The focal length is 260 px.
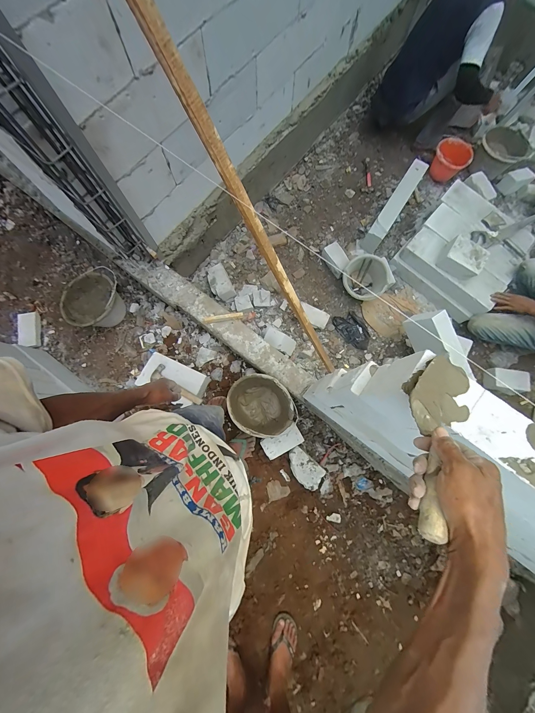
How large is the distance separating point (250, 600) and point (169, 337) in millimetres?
1374

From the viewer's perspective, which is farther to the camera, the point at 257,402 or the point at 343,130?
the point at 343,130

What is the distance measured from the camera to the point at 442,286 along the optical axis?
1.575 m

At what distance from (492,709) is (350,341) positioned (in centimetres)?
184.0

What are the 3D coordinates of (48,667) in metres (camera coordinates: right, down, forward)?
(-0.118, 0.168, 0.139)

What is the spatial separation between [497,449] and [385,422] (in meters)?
0.257

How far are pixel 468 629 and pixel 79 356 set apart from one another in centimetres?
186.8

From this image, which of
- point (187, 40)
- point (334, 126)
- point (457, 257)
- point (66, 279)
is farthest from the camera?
point (334, 126)

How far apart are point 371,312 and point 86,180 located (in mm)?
1595

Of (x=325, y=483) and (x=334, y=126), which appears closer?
(x=325, y=483)

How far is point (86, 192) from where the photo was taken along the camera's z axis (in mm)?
1120

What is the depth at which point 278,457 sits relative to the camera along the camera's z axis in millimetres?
1327

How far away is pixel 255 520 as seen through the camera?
129.7 cm

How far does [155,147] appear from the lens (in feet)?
3.332

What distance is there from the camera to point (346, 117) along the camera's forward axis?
2.044 m

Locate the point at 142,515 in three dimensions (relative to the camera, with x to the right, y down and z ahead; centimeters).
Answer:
(-12.9, 16.4, 26.8)

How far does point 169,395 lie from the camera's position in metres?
0.685

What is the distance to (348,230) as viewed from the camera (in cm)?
178.9

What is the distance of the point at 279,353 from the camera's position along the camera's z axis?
1.332 meters

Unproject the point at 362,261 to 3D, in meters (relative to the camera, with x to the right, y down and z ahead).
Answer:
(0.573, -0.575, 1.566)

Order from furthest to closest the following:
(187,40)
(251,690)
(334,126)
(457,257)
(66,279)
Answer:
(334,126)
(66,279)
(457,257)
(251,690)
(187,40)

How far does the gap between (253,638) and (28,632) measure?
145.5cm

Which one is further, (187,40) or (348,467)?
(348,467)
